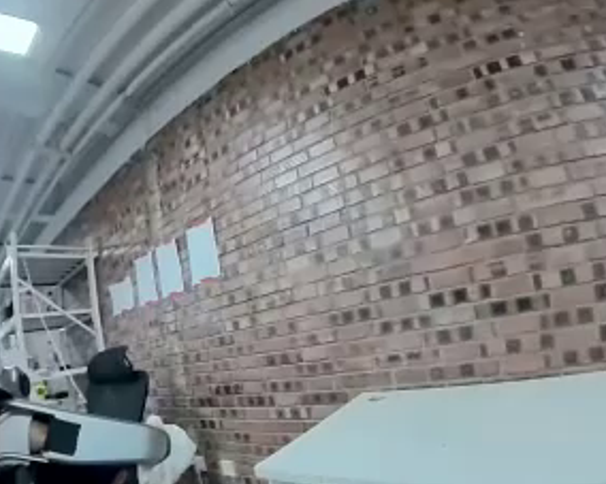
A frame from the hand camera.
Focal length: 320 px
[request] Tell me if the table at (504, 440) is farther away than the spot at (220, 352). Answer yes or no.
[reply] no
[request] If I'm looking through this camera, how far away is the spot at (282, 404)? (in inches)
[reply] 48.6
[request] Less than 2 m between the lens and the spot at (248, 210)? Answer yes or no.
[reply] yes
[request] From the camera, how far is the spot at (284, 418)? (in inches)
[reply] 47.8
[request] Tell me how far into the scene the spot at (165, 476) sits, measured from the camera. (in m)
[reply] 0.167
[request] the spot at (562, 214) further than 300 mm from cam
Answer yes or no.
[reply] yes
